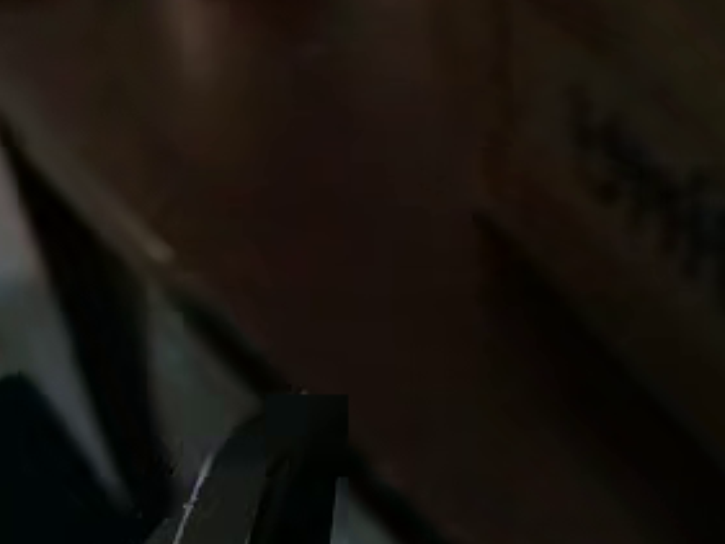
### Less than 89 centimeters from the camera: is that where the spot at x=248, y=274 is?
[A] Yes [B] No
A

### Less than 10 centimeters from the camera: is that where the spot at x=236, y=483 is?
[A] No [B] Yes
B

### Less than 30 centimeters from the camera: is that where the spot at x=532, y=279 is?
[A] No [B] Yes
A

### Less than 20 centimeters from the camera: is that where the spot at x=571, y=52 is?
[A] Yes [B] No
B

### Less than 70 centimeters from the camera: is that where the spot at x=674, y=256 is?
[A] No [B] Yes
B

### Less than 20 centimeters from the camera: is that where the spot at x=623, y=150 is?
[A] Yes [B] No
B

